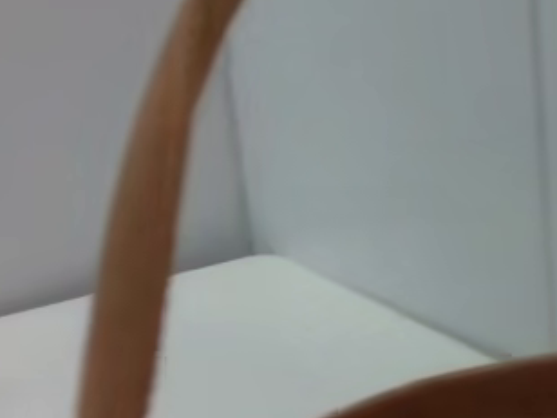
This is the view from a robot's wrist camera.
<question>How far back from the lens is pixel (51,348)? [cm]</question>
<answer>Approx. 85 centimetres</answer>
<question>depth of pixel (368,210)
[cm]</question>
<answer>Approx. 81 centimetres</answer>
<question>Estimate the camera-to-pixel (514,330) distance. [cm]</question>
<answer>Approx. 67 centimetres</answer>
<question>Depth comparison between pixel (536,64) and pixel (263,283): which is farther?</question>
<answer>Pixel (263,283)</answer>
